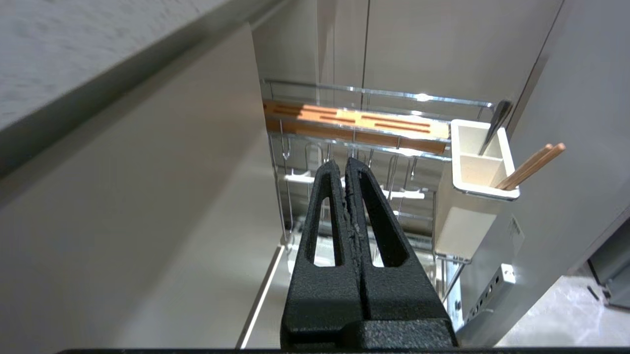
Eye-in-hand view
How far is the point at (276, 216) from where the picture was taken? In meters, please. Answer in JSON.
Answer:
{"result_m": 0.508}
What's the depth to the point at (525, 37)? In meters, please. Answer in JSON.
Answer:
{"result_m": 0.568}
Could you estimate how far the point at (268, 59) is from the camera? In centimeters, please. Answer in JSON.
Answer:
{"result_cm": 65.1}
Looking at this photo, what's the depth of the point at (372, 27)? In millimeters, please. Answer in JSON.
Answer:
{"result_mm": 631}
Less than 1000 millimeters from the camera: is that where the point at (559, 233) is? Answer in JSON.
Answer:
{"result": true}
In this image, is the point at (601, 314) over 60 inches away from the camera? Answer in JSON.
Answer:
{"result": false}
